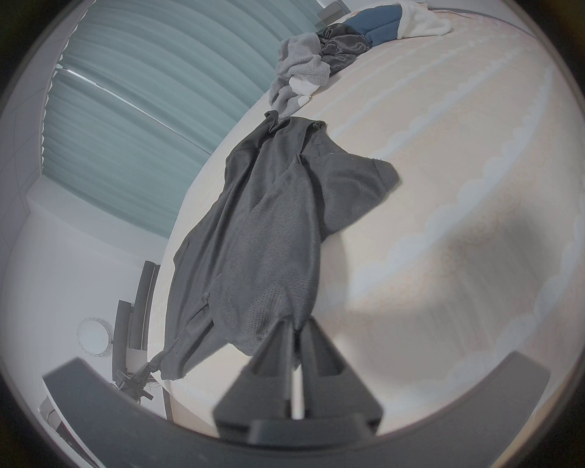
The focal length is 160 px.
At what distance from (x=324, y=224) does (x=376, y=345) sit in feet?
0.279

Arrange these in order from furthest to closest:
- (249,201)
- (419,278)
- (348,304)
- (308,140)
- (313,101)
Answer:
(313,101) > (249,201) > (308,140) > (348,304) > (419,278)

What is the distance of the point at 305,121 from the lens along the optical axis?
8.07 inches

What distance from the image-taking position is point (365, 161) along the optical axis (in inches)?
4.14

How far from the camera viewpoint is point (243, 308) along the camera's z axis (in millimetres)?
127

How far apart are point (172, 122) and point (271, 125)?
1.546 meters

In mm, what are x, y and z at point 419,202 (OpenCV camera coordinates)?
(81, -20, 83)

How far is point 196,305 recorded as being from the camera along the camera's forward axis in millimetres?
213

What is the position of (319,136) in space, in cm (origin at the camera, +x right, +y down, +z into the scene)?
(3.4, -12.1, 17.4)

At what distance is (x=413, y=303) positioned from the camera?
6.7 centimetres

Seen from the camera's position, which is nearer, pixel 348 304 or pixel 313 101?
pixel 348 304

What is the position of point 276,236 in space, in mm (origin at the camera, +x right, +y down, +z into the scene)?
(-13, 2, 131)

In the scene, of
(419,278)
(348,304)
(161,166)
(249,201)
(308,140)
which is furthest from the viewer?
(161,166)

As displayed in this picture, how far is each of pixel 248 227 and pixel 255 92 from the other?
59.63 inches

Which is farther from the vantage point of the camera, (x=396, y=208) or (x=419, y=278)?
(x=396, y=208)

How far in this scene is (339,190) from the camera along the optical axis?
0.111m

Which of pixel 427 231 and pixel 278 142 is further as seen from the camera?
pixel 278 142

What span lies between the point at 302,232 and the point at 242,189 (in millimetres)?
192

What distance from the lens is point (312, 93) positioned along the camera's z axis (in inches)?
9.81

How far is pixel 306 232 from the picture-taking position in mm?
113

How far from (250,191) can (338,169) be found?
0.454ft

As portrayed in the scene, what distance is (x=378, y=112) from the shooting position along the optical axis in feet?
0.428

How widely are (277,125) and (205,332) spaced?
0.355 m
